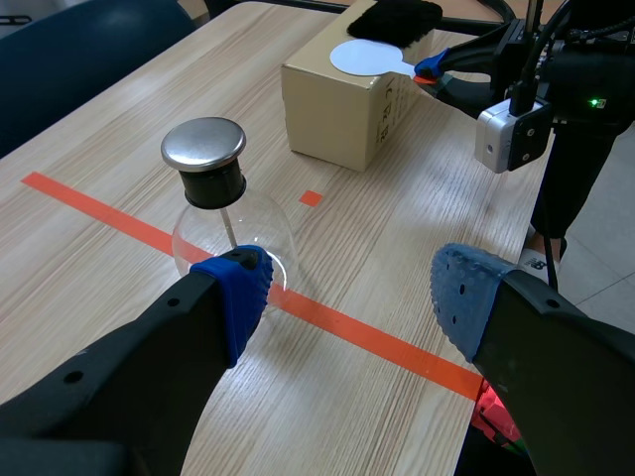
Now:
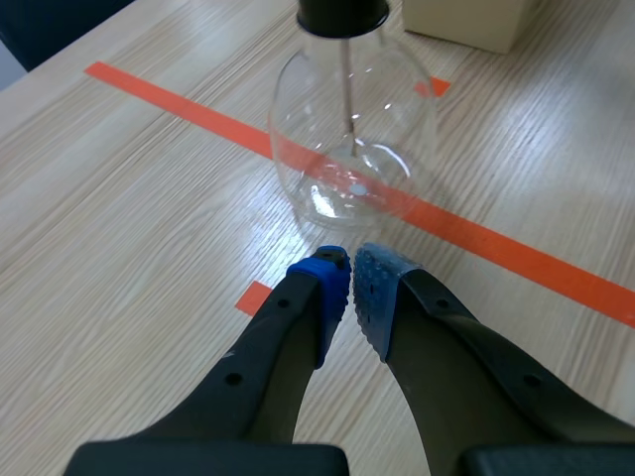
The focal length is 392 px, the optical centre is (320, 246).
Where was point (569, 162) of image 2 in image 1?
[399, 258]
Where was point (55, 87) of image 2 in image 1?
out of view
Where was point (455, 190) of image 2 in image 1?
[320, 283]
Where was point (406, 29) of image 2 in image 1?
[292, 149]
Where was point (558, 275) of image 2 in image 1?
[384, 345]
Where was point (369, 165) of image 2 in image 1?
hidden
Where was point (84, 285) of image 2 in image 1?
[24, 378]
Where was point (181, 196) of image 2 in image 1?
[109, 296]
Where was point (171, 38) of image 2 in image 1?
[101, 151]
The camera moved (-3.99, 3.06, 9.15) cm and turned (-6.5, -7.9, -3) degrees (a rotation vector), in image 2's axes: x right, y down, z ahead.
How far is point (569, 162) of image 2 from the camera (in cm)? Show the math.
In image 1: (399, 258)
Lens distortion: small
Corrected for the turn = (399, 258) rotated by (6.5, 7.9, 3) degrees = (458, 219)
Parallax in x = 458 - 569 = -111 px
Pixels from centre = 458 - 320 = 138 px
Depth = (focal length * move right - pixels from centre * move ahead) / parallax = (392 * (-3.99) - 138 * 9.15) / (-111) = (-1564.08 - 1262.7) / (-111) = -2826.78 / (-111) = 25.5 cm
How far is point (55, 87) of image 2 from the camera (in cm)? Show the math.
In image 1: out of view, so can't triangulate
Depth by eye: about 38.1 cm
